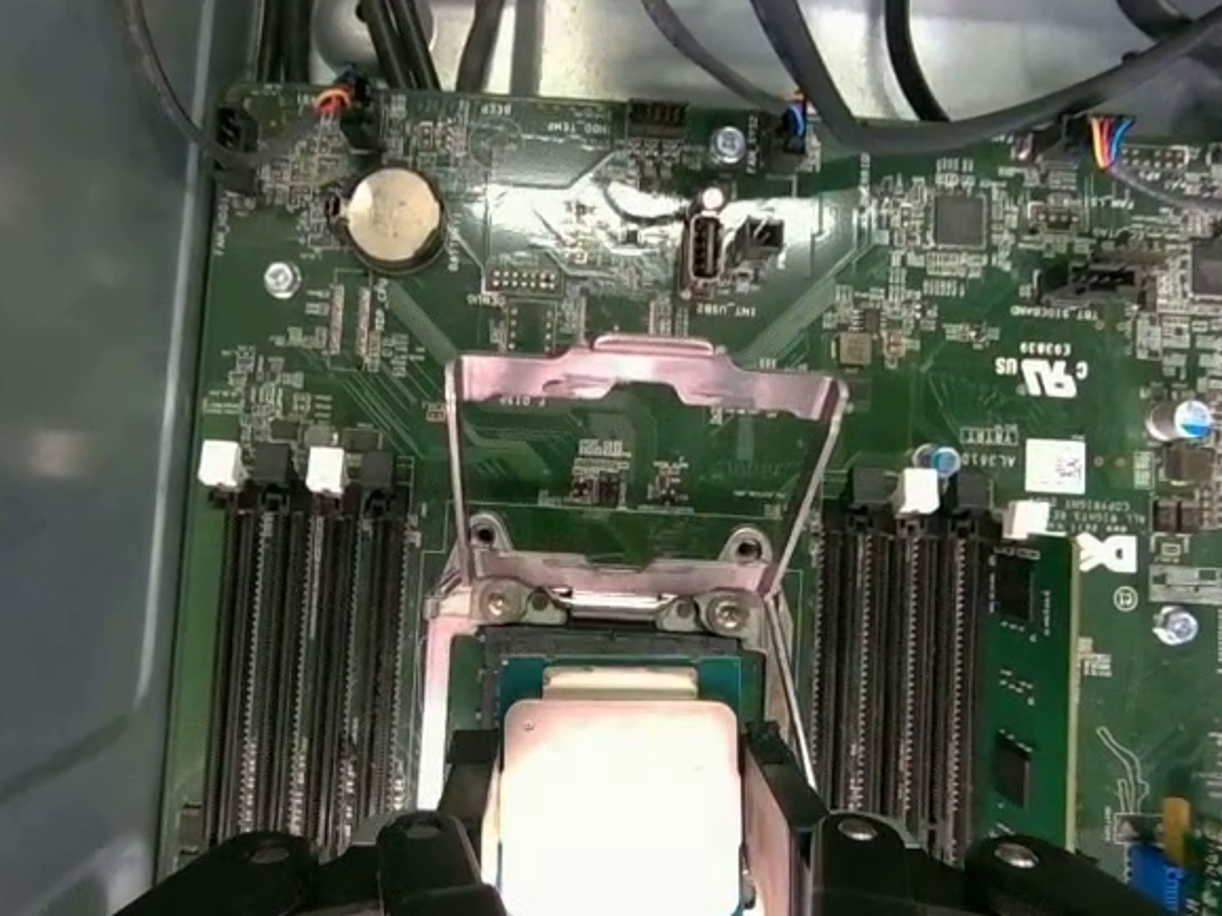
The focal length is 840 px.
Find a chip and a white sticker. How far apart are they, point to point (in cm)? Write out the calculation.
Chip: pixel (959, 214), depth: about 18.3 cm
White sticker: pixel (1056, 463), depth: about 18.0 cm
Difference in the image plane: about 5.8 cm
Depth difference = 18.3 - 18.0 = 0.3 cm
Straight-line distance = sqrt(difference in the image plane^2 + depth difference^2) = sqrt(5.8^2 + 0.3^2) = 5.8 cm
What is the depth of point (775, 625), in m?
0.173
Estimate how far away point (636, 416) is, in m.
0.179
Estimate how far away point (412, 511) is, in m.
0.176
